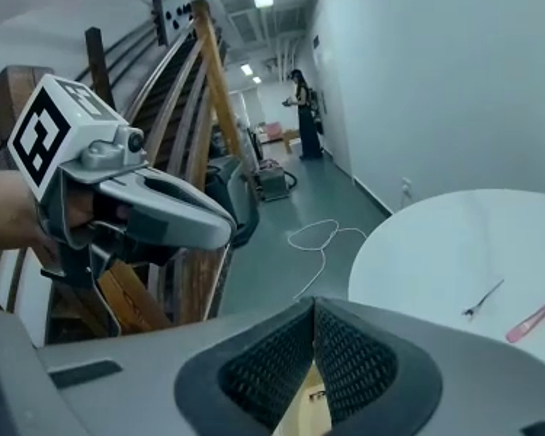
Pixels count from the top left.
Between the surface at [350, 259] and the surface at [313, 162], the nearer to the camera turns out to be the surface at [350, 259].
The surface at [457, 173] is at a depth of 70.7cm.
The depth of the surface at [346, 45] is 148.5cm.
